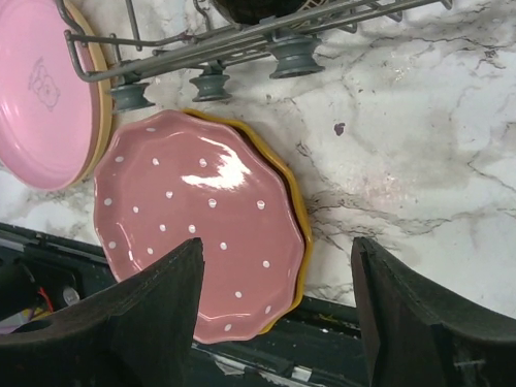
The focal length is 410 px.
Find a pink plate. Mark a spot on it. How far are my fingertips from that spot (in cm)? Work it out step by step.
Where the fingertips would meet: at (279, 248), depth ~ 14.9 cm
Pink plate: at (179, 176), depth ~ 32.8 cm
Forward = object depth - fingertip depth = 32.8 - 14.9 = 17.9 cm
Right of the fingertips ~ -8.8 cm
Down from the fingertips ~ -3.4 cm
Total distance = sqrt(forward**2 + right**2 + down**2) = sqrt(17.9**2 + (-8.8)**2 + (-3.4)**2) = 20.2 cm
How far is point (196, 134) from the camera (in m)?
0.307
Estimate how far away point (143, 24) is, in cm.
34.2
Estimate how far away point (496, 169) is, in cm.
25.0
